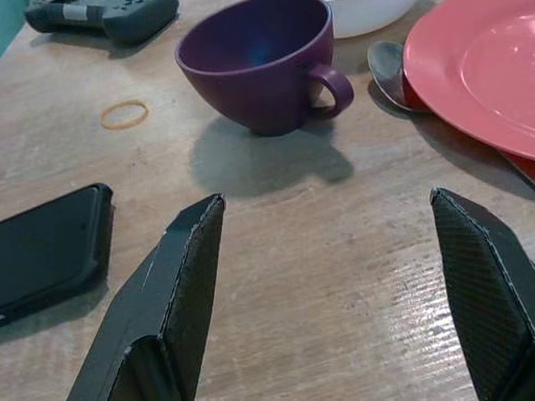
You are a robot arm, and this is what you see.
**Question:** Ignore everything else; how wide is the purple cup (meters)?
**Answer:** About 0.082 m

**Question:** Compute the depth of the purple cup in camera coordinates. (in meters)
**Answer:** About 0.306 m

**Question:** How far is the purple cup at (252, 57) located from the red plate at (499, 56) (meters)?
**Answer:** About 0.164 m

